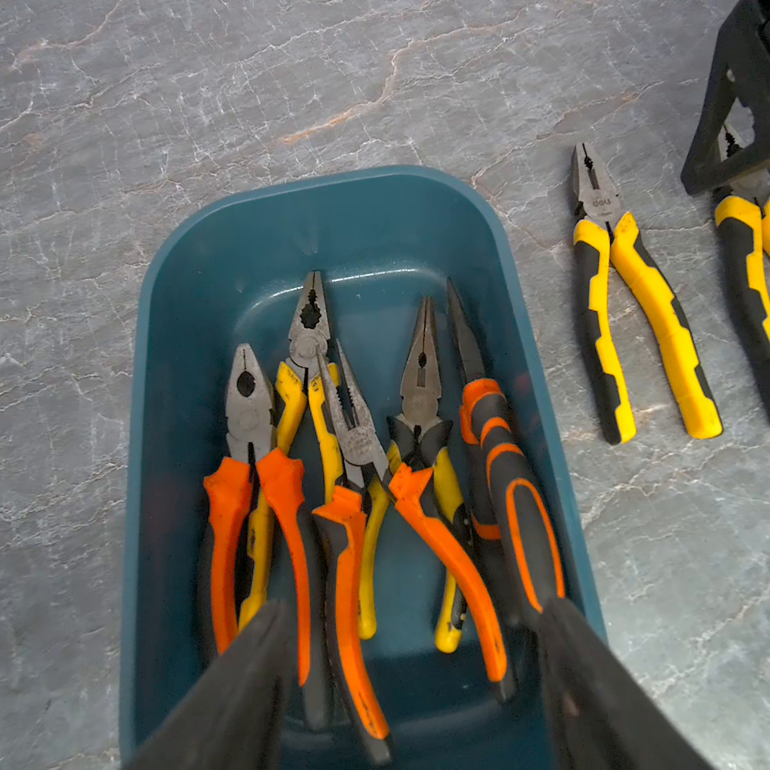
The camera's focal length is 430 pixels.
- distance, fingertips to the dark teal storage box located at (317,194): 18 cm
